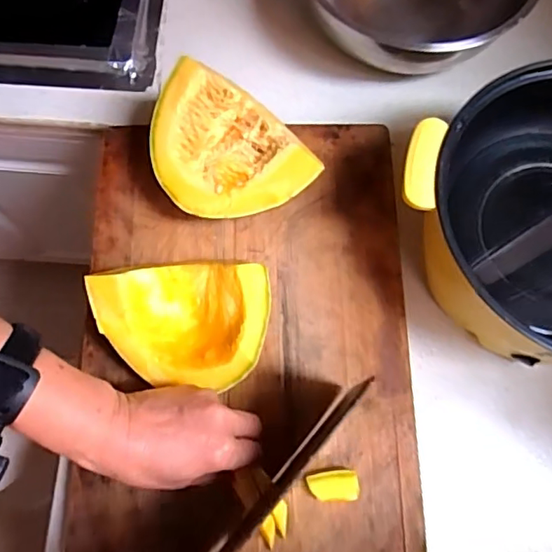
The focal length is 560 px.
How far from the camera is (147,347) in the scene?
43.2cm

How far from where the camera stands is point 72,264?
3.822 feet

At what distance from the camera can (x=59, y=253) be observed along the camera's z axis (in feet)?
3.605

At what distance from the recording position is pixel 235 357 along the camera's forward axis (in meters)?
0.423

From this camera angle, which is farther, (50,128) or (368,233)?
(50,128)

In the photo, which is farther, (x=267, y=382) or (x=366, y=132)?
(x=366, y=132)

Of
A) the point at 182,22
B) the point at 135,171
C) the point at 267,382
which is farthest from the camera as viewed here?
the point at 182,22

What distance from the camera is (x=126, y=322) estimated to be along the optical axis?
1.392 ft

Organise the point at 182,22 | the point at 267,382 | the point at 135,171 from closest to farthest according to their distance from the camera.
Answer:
1. the point at 267,382
2. the point at 135,171
3. the point at 182,22

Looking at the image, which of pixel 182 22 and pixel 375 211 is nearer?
pixel 375 211

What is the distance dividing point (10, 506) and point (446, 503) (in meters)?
0.448

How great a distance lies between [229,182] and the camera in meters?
0.450

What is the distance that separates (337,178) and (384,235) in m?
0.070

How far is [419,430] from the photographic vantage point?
0.494m

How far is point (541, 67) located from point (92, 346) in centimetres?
42.9

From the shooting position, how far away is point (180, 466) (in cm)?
36.5

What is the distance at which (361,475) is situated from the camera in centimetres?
45.4

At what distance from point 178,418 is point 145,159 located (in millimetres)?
254

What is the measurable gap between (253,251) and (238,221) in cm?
3.1

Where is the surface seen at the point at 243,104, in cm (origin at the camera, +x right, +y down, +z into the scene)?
(-2.8, -14.8, 46.9)

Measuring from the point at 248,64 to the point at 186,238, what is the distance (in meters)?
0.207

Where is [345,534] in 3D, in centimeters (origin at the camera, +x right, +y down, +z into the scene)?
(5.3, 19.7, 44.4)

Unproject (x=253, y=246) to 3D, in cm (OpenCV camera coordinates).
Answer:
(-2.1, -2.7, 49.7)
